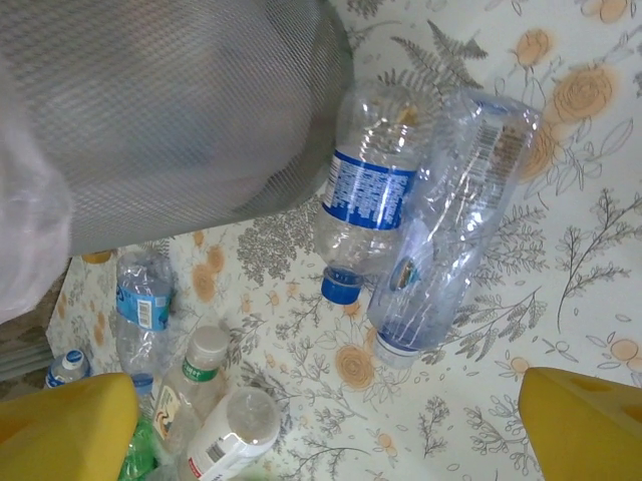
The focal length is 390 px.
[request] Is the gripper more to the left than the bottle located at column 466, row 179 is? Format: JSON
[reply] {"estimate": true}
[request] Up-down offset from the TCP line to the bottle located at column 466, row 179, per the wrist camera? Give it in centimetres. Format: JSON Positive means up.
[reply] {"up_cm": 1.3}
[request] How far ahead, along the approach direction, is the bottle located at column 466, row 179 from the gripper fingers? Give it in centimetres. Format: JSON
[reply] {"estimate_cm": 13.0}
